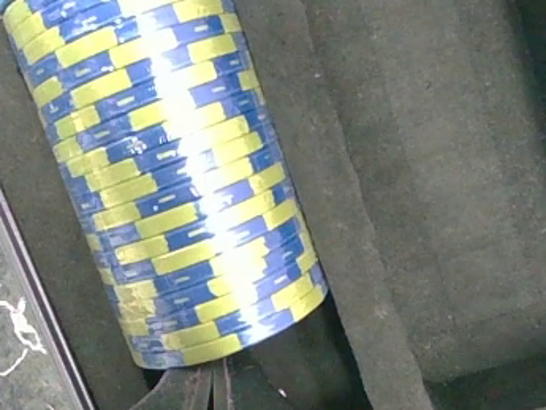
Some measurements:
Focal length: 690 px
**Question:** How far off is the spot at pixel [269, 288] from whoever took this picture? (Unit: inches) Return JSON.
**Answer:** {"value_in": 4.4}

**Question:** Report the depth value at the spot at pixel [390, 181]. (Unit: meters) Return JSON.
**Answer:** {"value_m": 0.146}

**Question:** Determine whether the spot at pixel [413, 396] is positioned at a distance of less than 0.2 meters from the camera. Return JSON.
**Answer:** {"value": true}

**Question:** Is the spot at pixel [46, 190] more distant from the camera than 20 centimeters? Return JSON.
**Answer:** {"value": false}

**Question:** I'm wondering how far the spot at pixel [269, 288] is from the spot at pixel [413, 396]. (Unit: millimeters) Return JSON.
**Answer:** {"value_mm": 41}

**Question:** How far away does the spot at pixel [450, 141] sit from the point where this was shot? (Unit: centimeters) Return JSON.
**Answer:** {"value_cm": 14.5}

